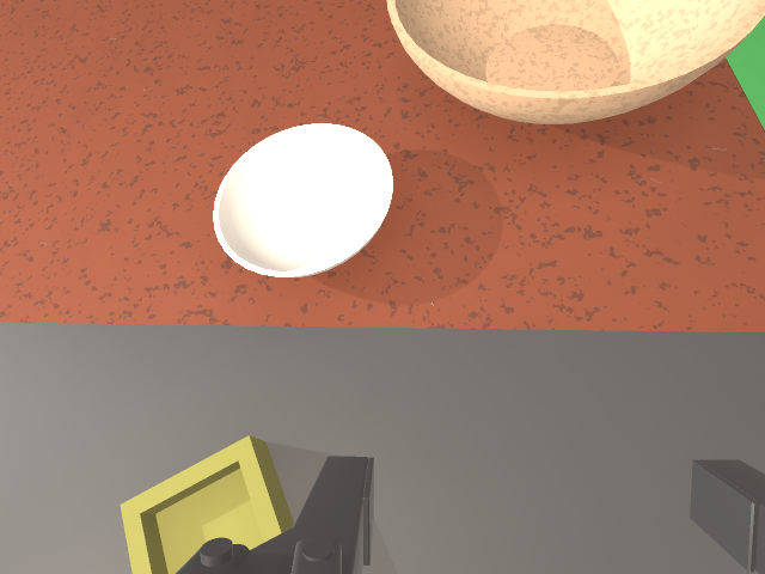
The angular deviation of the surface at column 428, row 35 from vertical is 40°.
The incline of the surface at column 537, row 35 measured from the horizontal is 0°.
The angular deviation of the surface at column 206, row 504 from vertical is 90°.
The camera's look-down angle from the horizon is 62°.
